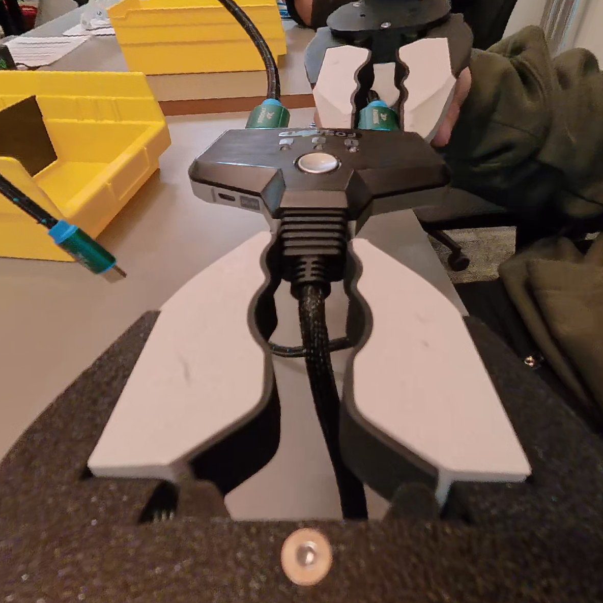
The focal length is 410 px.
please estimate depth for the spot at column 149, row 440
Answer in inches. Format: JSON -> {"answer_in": 2.7}
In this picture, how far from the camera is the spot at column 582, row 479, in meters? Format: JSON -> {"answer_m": 0.062}
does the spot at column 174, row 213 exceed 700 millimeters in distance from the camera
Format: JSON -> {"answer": false}
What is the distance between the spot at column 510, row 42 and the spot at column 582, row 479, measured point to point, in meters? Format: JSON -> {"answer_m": 0.356}
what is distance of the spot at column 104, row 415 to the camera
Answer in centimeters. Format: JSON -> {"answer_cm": 7.2}
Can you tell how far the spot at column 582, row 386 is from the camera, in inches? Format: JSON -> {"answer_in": 10.4}
